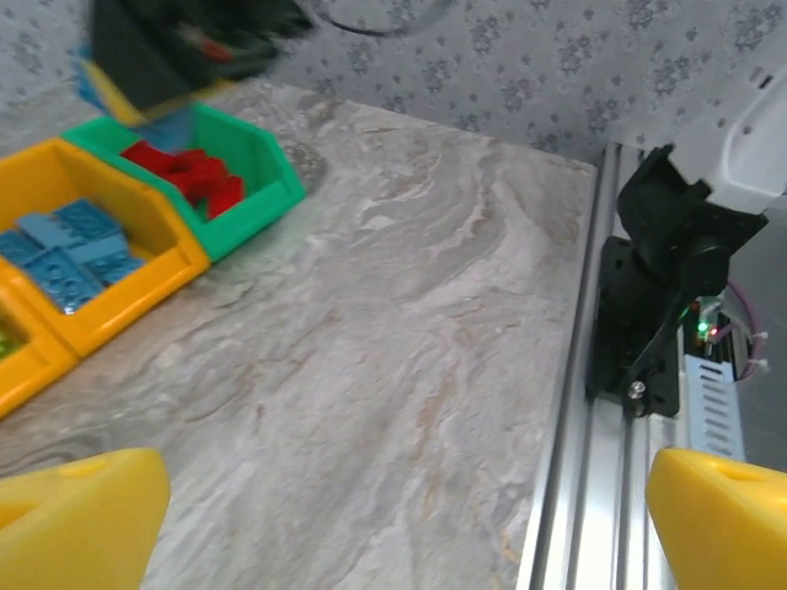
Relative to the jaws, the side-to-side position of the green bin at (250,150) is 151 mm to the left.
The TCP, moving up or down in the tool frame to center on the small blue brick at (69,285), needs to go 78 mm down.
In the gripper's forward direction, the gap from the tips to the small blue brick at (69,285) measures 259 mm.
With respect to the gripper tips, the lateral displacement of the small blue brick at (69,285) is 255 mm to the left.
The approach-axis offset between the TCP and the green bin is 412 mm.
